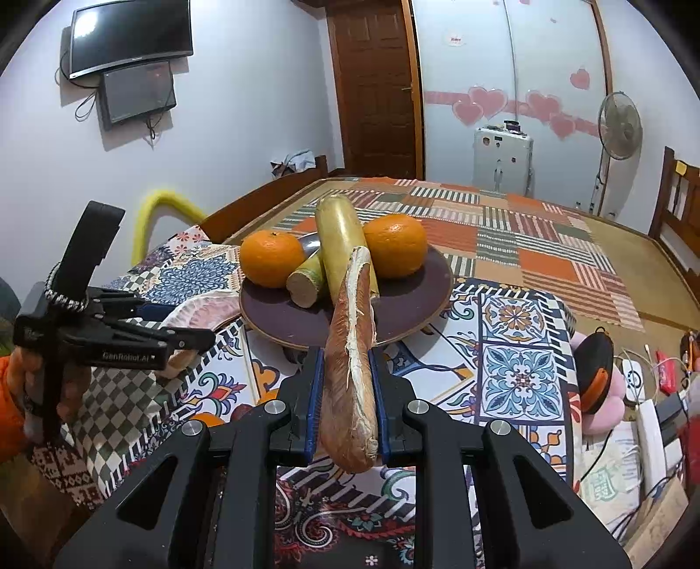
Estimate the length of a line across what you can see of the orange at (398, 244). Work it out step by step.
Physical size ≈ 5.8 cm
Opposite edges: (389, 214), (407, 275)
Size in the image = sqrt((407 - 389)^2 + (275 - 214)^2) = 64 px
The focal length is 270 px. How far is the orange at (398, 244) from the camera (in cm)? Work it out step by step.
Depth = focal length * physical size / size in the image = 270 * 5.8 / 64 = 24.5 cm
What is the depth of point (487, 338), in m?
0.195
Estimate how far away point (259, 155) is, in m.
1.706
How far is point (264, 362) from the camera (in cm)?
20.1
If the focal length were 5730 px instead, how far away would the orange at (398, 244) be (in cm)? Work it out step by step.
Depth = focal length * physical size / size in the image = 5730 * 5.8 / 64 = 519.3 cm
